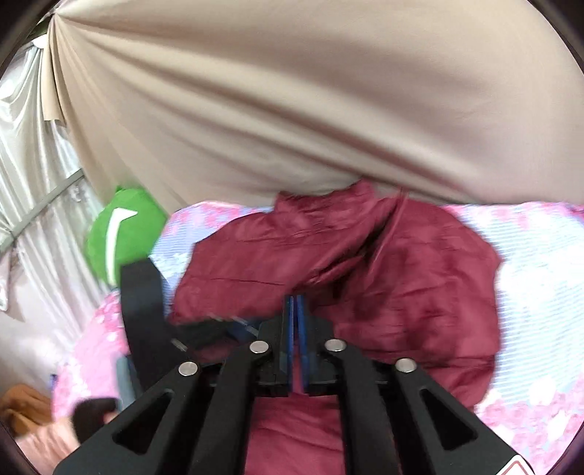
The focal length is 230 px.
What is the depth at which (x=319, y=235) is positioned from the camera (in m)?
0.33

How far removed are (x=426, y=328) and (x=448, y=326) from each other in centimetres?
2.3

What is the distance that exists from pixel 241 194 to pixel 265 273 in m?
0.21

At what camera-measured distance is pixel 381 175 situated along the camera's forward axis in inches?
12.85

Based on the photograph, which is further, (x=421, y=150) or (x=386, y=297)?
(x=421, y=150)

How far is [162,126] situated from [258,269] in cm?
32.4

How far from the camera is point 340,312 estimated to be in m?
0.25

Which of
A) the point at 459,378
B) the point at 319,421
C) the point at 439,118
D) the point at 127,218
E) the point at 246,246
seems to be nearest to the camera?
the point at 459,378

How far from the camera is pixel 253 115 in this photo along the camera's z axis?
0.29 m

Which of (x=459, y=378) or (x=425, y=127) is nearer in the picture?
(x=459, y=378)

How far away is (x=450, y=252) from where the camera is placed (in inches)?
8.24

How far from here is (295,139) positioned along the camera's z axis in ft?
1.02

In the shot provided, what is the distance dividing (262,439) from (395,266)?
25.4 cm

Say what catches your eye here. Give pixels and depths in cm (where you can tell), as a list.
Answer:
- sheet [541, 311]
- green cushion [123, 234]
- jacket [420, 292]: 19.8 cm
- pale curtain [32, 182]

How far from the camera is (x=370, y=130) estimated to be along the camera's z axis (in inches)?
11.06

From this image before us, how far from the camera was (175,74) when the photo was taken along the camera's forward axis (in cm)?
25.4

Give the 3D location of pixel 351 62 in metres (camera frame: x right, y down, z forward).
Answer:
(0.075, -0.224, 0.219)

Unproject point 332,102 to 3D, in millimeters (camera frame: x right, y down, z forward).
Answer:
(54, -184, 266)
